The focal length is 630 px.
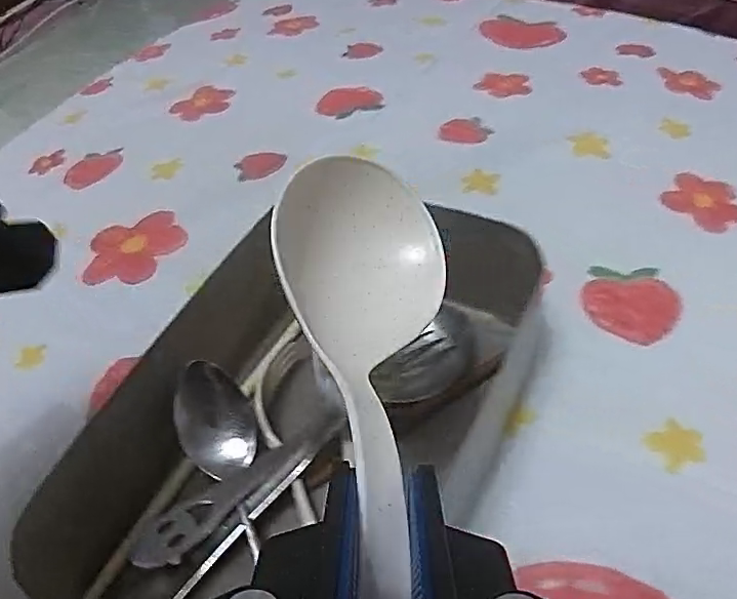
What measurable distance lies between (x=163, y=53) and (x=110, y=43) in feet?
0.42

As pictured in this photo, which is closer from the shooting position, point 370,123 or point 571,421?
point 571,421

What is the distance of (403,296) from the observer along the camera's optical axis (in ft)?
0.57

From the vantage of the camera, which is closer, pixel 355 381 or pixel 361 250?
pixel 355 381

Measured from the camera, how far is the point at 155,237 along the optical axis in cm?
36.6

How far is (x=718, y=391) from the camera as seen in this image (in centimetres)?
24.2

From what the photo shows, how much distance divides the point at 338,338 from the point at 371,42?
45.3 cm

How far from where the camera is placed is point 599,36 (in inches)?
20.34

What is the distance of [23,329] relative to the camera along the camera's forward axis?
32.3cm

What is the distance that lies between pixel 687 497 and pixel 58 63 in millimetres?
760

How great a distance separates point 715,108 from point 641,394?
0.29 m

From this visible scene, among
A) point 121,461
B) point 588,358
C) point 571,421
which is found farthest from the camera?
point 588,358

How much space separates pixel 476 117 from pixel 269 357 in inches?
9.39

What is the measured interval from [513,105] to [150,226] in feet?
0.86

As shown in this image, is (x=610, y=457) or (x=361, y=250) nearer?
(x=361, y=250)

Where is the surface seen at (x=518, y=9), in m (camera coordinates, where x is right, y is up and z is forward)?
(0.149, 0.294, 0.579)

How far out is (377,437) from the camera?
129 mm

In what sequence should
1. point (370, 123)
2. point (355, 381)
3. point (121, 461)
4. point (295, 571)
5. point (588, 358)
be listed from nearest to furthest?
point (295, 571) < point (355, 381) < point (121, 461) < point (588, 358) < point (370, 123)

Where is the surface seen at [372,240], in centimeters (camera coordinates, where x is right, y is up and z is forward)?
(0.1, 1.7, 18.0)

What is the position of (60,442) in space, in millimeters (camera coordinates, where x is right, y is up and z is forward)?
(-143, -65, 263)

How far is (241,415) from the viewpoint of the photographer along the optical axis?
22.6cm

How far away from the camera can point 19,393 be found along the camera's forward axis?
28.8cm

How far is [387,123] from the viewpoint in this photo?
1.400ft
